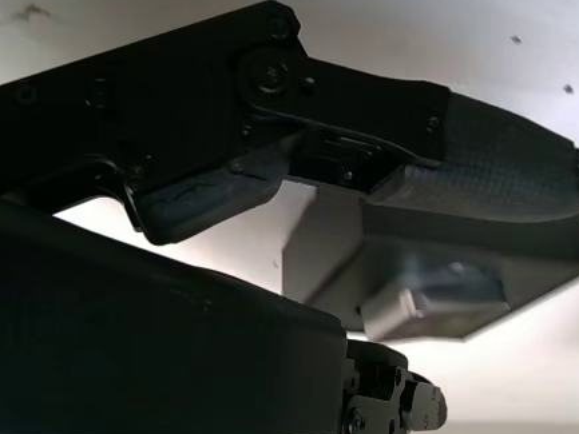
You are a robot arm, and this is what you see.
> which one closer to camera, the spot at [182, 329] or the spot at [452, 374]?
A. the spot at [182, 329]
B. the spot at [452, 374]
A
> I need to know which is nearer the camera, the spot at [480, 34] or the spot at [301, 238].
A. the spot at [480, 34]
B. the spot at [301, 238]
A
> How far does the spot at [300, 114] lie from the point of view of this shot?
A. 0.165 m
B. 0.708 m
C. 0.080 m
D. 0.342 m
C
> how far away is the spot at [300, 114] from the spot at [559, 174]
A. 0.023 m
B. 0.049 m
C. 0.107 m
D. 0.011 m
B
